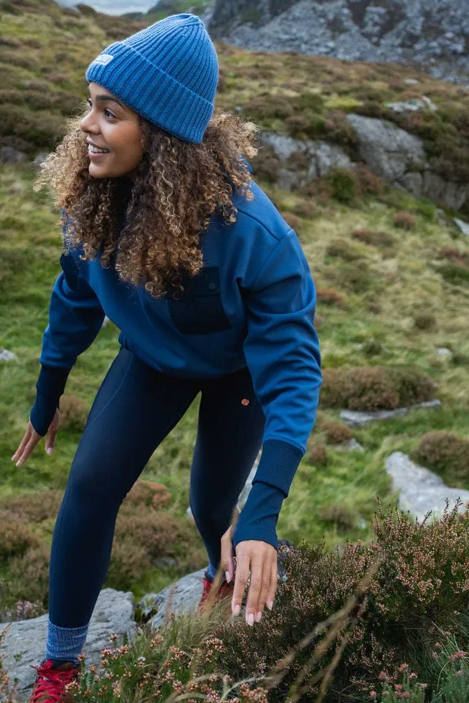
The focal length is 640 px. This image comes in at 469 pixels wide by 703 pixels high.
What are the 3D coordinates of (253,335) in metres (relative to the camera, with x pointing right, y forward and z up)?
(0.07, 2.35, 0.06)

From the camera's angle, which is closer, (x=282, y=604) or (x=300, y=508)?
(x=282, y=604)

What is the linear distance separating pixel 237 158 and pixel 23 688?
7.64 ft

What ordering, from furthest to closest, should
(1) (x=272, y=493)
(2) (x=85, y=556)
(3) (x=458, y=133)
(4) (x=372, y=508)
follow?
(3) (x=458, y=133)
(4) (x=372, y=508)
(2) (x=85, y=556)
(1) (x=272, y=493)

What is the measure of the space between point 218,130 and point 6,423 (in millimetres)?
5289

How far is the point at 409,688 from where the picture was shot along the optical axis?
6.94 ft

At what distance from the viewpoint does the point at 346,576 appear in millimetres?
2758

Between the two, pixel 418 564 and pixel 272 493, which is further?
pixel 418 564

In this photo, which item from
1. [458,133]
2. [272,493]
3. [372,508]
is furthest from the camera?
[458,133]

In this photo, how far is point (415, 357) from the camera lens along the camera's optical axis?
980 cm

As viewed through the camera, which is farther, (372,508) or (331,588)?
(372,508)

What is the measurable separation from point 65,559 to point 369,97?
69.5 ft

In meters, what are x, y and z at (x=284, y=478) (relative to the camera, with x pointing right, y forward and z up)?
(0.16, 2.15, -0.41)

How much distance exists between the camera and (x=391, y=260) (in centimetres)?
1357

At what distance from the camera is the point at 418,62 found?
44957 mm

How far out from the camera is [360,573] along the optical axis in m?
2.73

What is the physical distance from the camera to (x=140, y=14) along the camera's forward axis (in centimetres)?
7319

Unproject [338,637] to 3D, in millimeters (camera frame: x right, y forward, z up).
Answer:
(385, 2495, -1054)

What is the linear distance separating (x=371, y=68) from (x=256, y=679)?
31.1 m

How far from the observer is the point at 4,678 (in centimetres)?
188

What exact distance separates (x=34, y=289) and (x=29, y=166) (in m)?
5.01

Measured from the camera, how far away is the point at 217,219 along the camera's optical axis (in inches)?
92.7

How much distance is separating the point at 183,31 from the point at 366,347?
7.90 m
